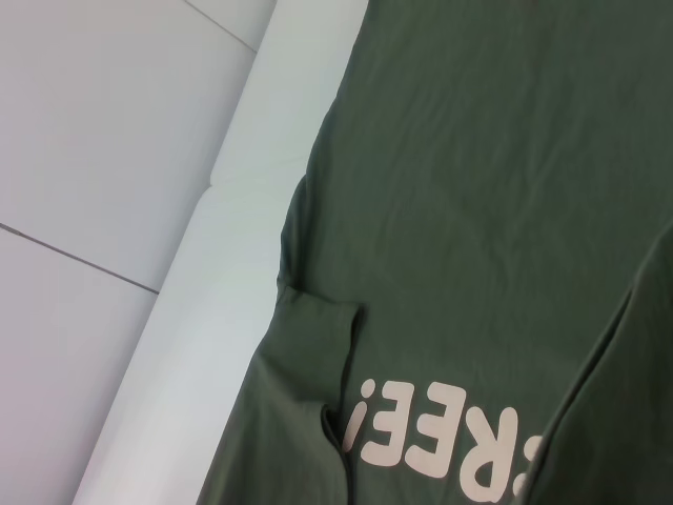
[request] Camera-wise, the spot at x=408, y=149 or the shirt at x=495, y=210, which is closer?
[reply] the shirt at x=495, y=210
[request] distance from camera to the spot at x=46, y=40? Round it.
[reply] 80 cm
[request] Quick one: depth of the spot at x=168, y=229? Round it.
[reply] 88 cm
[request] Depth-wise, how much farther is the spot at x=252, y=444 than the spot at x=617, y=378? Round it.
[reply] 21 cm
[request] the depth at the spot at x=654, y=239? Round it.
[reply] 32 cm
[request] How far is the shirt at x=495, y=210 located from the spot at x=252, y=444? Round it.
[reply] 26 cm
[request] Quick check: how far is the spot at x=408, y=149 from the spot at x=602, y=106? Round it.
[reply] 17 cm
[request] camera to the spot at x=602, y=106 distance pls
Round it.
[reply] 38 cm
